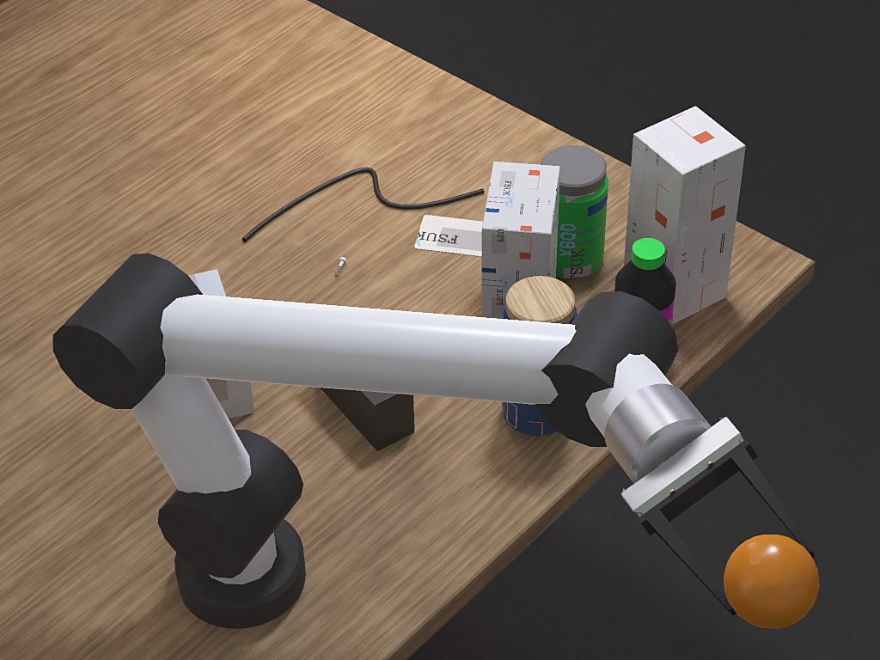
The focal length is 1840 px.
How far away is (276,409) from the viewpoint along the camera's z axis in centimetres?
175.4

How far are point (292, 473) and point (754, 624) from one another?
45.3 centimetres

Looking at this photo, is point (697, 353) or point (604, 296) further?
point (697, 353)

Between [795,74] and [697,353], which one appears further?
[795,74]

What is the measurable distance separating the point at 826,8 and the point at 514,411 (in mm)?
1941

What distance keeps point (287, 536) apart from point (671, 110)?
5.827 feet

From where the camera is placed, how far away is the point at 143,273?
1.431 metres

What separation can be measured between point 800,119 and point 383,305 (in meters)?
1.521

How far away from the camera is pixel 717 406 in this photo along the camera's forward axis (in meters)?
2.692

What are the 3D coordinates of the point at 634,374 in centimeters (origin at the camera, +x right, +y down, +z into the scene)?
(14.8, 3.4, 139.3)

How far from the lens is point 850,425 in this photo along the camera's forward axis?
8.727ft

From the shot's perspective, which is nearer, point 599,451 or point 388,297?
point 599,451

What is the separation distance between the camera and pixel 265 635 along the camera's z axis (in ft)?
5.136

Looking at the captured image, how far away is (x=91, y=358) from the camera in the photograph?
141.2 cm

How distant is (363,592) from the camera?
1597 mm

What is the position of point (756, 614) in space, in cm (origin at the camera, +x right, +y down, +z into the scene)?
(21.2, 19.0, 122.8)

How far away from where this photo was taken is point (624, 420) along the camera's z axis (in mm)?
1364
